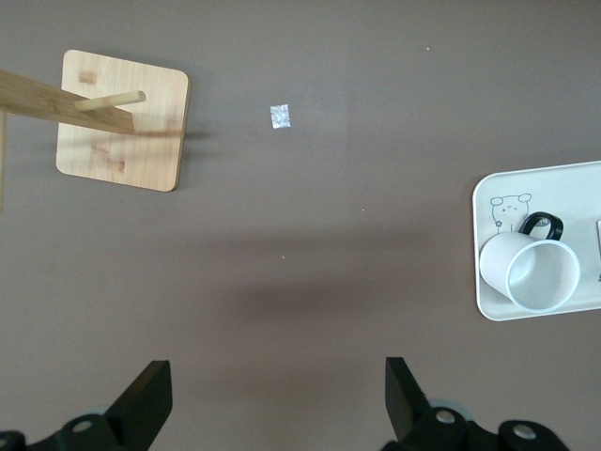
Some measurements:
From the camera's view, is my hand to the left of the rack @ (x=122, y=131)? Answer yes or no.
no
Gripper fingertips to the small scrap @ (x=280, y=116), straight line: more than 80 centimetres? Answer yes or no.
no
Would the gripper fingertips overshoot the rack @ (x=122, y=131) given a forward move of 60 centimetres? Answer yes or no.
yes
